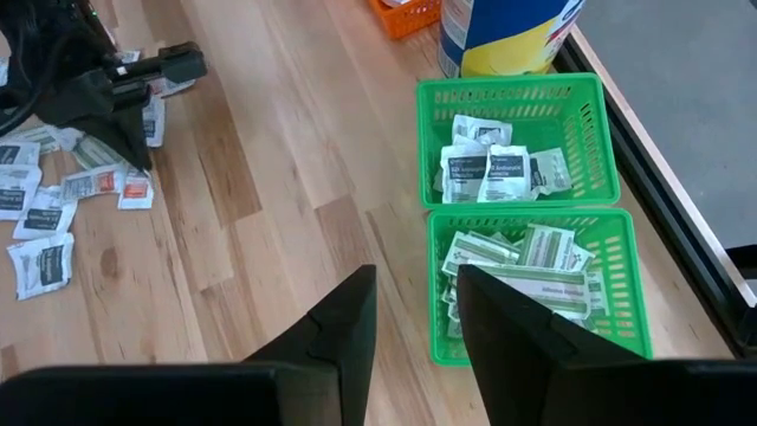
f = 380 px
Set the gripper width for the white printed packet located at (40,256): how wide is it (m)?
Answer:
A gripper closing on the white printed packet located at (40,256) needs an opening of about 0.054 meters.
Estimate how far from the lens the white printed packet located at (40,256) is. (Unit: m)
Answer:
Seen from the camera, the white printed packet located at (40,256) lies at a depth of 0.358 meters.
